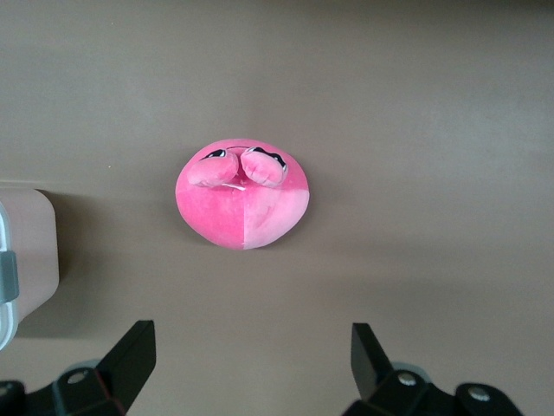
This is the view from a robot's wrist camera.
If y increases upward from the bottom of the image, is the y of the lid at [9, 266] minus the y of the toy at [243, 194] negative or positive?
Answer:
Negative
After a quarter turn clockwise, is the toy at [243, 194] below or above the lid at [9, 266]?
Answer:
Below
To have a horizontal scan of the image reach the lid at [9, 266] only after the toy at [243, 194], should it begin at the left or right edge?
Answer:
Right
